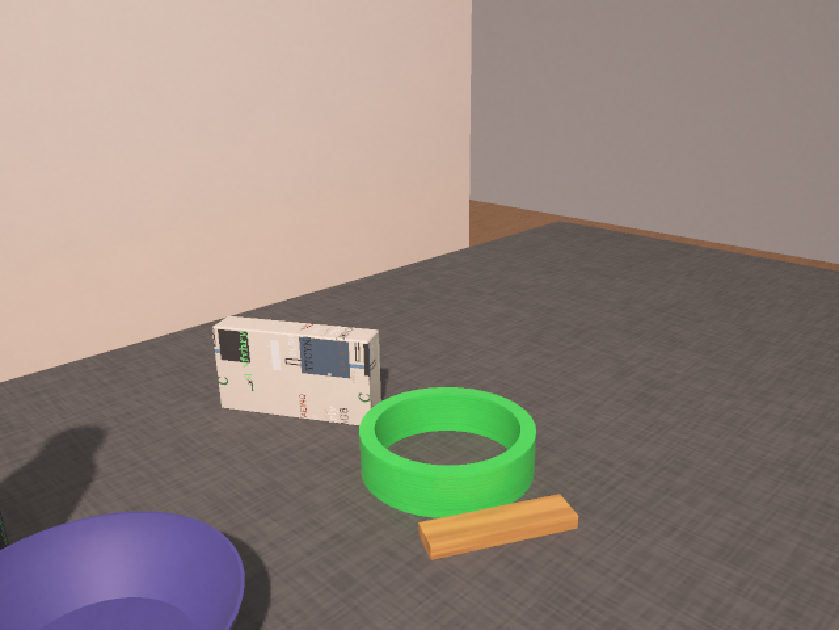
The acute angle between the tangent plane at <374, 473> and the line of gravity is 0 deg.
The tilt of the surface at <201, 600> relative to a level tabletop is 50 deg.
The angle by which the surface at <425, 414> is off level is 90 deg.
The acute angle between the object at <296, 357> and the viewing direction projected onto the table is 74 deg.
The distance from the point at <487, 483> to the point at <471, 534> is 3 centimeters.
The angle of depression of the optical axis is 20 deg.
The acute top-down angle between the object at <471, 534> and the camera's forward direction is 73 deg.
